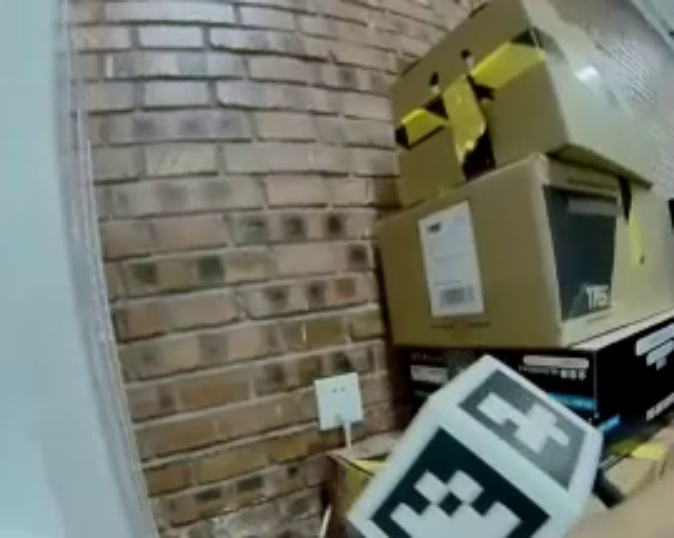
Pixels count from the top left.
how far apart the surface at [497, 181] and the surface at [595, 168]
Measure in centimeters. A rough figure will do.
~16 centimetres

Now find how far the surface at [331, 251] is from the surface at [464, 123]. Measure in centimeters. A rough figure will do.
~29 centimetres

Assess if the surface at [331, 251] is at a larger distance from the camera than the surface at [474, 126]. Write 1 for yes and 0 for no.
1

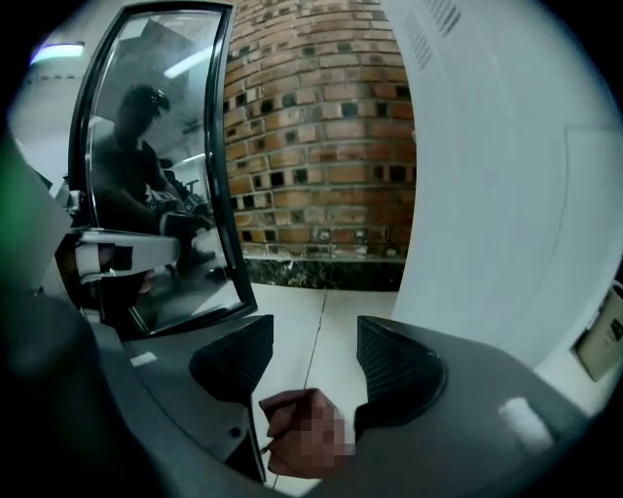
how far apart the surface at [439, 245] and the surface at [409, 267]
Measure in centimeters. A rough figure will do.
~11 centimetres

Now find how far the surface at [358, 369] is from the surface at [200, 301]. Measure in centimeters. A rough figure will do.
~42 centimetres

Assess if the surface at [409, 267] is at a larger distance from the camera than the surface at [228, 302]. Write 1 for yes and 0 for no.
0

